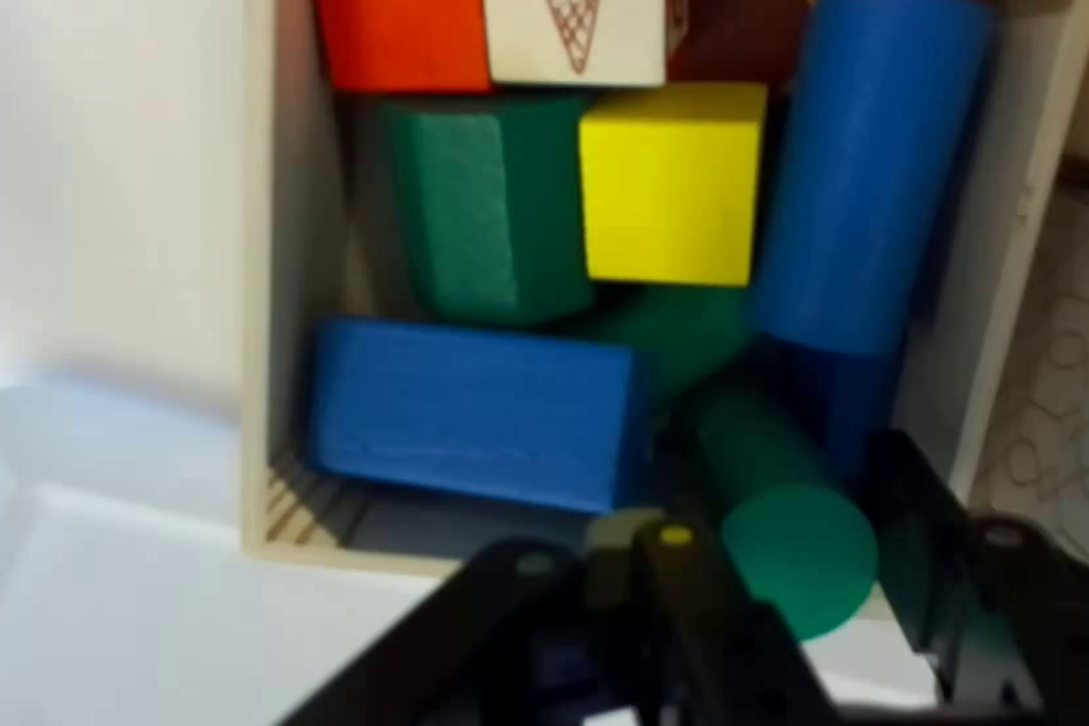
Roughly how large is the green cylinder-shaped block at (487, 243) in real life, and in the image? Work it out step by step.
Actual size ≈ 3.8 cm
Edges: (486, 98), (489, 324)
Size in pixels = √((489 - 486)² + (324 - 98)²) = 226 px
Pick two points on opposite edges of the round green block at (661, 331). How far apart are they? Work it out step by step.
Actual size ≈ 2.1 cm
Edges: (642, 289), (688, 389)
Size in pixels = √((688 - 642)² + (389 - 289)²) = 110 px
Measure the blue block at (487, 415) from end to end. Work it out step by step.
Actual size ≈ 5.7 cm
Edges: (312, 395), (647, 434)
Size in pixels = √((647 - 312)² + (434 - 395)²) = 337 px
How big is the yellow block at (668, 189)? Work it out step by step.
Actual size ≈ 3.3 cm
Edges: (664, 281), (674, 84)
Size in pixels = √((674 - 664)² + (281 - 84)²) = 197 px
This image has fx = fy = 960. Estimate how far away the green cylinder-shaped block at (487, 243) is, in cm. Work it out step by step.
Depth = focal length · actual size / size in pixels = 960 · 3.8 / 226 = 16.1 cm
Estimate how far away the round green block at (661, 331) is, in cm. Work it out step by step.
Depth = focal length · actual size / size in pixels = 960 · 2.1 / 110 = 18.3 cm
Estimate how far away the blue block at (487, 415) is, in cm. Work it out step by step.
Depth = focal length · actual size / size in pixels = 960 · 5.7 / 337 = 16.2 cm
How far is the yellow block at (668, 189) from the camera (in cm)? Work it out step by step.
Depth = focal length · actual size / size in pixels = 960 · 3.3 / 197 = 16.1 cm
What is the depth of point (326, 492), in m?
0.165
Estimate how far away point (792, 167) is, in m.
0.162
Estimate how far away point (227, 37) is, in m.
0.199
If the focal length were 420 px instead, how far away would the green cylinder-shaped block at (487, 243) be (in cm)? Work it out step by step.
Depth = focal length · actual size / size in pixels = 420 · 3.8 / 226 = 7.1 cm
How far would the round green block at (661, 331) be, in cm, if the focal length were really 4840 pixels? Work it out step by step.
Depth = focal length · actual size / size in pixels = 4840 · 2.1 / 110 = 92.4 cm
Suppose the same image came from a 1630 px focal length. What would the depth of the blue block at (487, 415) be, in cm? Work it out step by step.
Depth = focal length · actual size / size in pixels = 1630 · 5.7 / 337 = 27.6 cm
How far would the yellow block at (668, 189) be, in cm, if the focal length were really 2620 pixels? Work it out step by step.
Depth = focal length · actual size / size in pixels = 2620 · 3.3 / 197 = 43.9 cm
